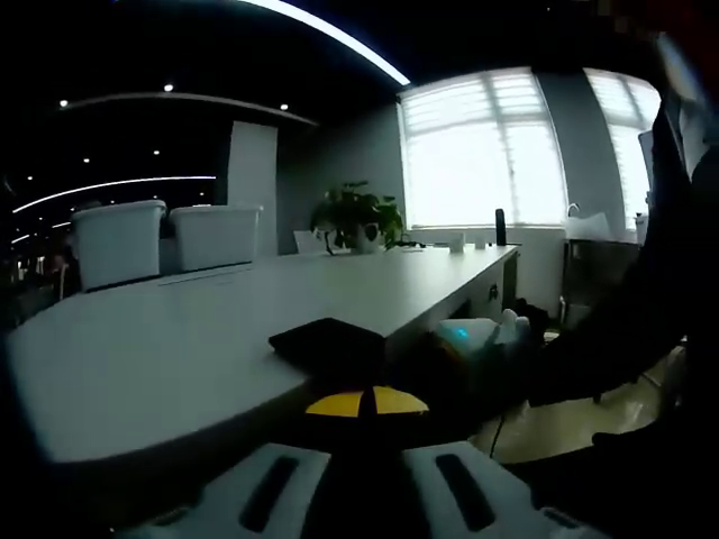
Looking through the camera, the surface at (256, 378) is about 101 millimetres away.
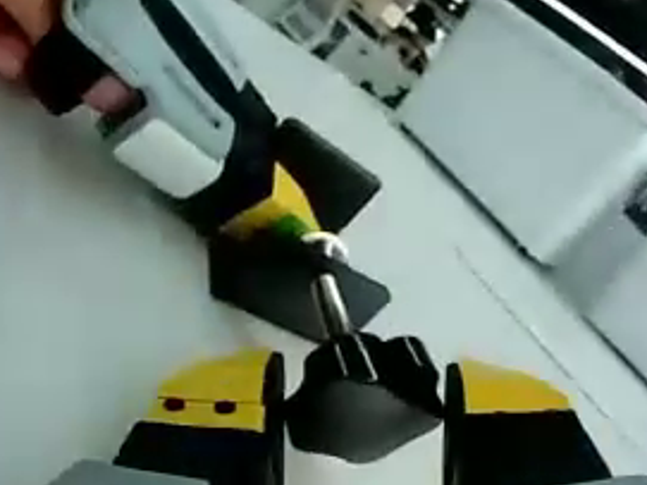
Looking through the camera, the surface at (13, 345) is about 96 millimetres away.
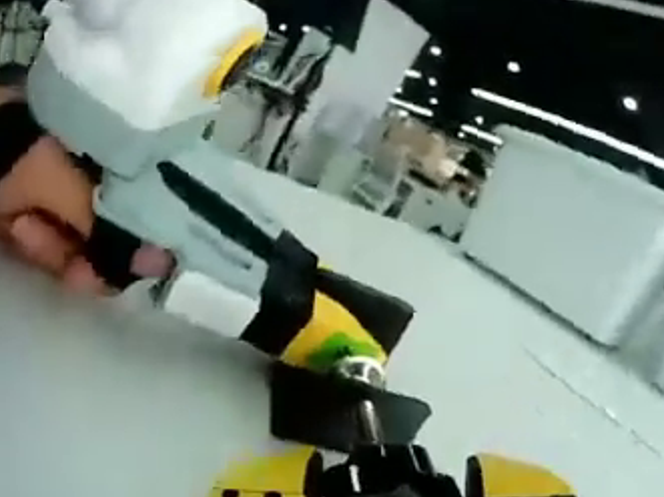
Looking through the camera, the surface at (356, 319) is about 174 millimetres away.
